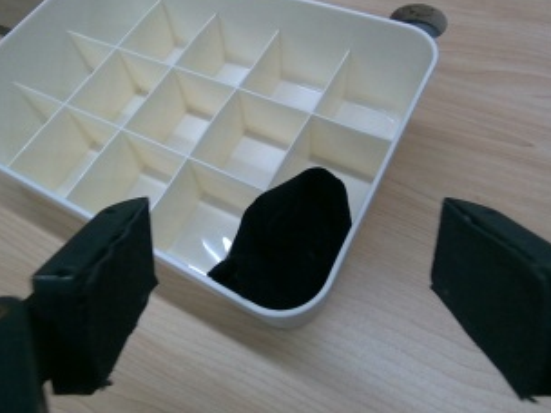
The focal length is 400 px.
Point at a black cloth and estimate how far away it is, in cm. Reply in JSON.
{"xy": [276, 267], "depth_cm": 21.0}
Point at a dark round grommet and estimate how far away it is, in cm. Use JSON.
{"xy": [419, 15], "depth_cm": 35.6}
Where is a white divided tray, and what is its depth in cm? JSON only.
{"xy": [171, 91], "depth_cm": 29.9}
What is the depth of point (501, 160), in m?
0.275
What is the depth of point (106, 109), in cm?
32.5
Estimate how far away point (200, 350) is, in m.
0.242
